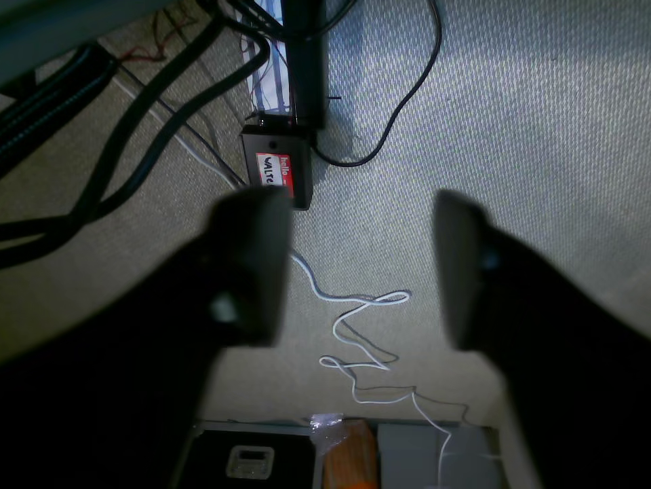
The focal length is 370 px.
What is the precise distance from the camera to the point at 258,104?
476 millimetres

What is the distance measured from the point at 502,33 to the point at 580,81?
116 millimetres

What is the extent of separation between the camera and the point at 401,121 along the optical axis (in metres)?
0.48

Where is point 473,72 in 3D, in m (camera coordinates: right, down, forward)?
(0.175, -0.203, 0.425)

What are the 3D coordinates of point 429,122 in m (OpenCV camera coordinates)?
(0.137, -0.159, 0.476)

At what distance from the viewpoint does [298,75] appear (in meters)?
0.42

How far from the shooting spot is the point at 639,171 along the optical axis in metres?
0.48

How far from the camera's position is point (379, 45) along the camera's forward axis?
1.376 feet

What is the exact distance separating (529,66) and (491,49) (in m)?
0.05

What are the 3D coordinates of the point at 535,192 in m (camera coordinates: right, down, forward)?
(0.310, -0.077, 0.524)

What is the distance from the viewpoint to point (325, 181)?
561 mm

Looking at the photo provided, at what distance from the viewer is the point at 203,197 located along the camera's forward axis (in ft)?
2.05

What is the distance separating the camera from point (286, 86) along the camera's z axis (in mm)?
452

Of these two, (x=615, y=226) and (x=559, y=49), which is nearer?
(x=559, y=49)

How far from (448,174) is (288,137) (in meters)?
0.23

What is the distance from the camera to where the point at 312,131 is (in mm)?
481

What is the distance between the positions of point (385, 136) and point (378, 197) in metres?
0.10

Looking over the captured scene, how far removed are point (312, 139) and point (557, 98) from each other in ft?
1.01

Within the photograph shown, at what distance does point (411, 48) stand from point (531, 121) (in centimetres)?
18.3
